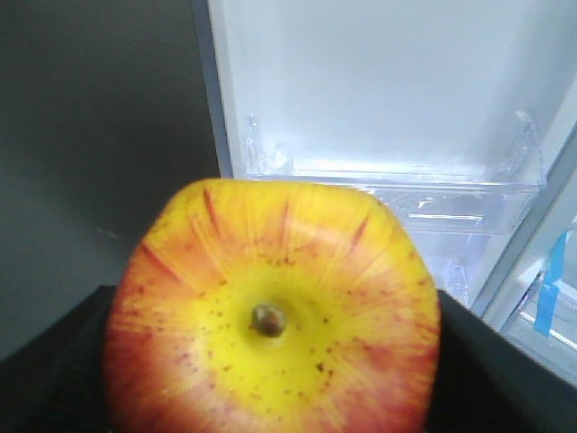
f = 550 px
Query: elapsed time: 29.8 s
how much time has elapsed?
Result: 29.8 s
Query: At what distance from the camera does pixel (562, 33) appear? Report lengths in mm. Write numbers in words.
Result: four hundred sixty-nine millimetres
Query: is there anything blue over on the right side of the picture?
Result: yes, a blue strip
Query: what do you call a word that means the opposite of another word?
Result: it's called an antonym.
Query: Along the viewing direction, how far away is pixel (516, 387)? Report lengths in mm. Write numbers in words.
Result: seventy-nine millimetres
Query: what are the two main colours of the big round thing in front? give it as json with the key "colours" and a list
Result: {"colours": ["yellow", "red"]}
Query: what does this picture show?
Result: a red and yellow apple-like fruit up close, with a pale, open compartment with clear shelves or bins behind it, maybe a fridge.
